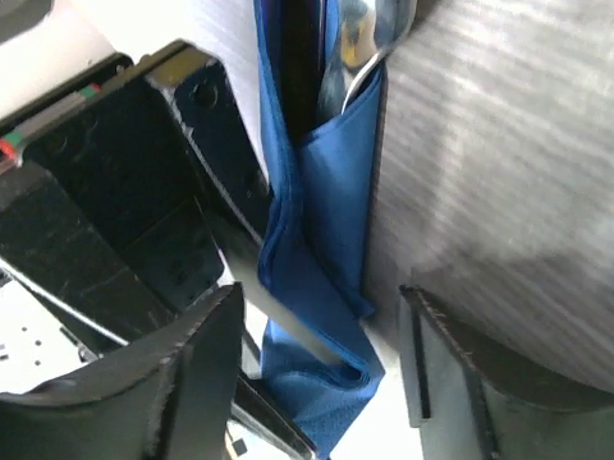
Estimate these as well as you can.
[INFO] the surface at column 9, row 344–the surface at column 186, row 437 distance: 42.7cm
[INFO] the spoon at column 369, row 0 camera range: 10.2cm
